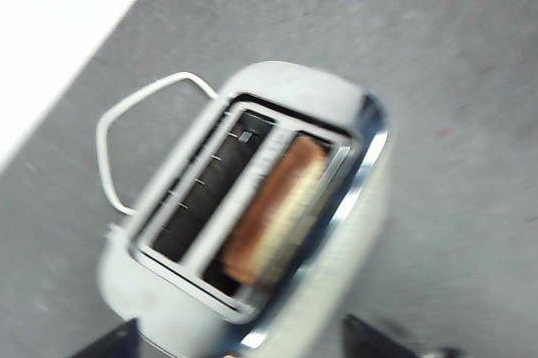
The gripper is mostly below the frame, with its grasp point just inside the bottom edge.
gripper lateral delta to the bread at (274,214) (cm; count left as positive):
-2.3
the bread at (274,214) depth from viewpoint (cm):
32.4
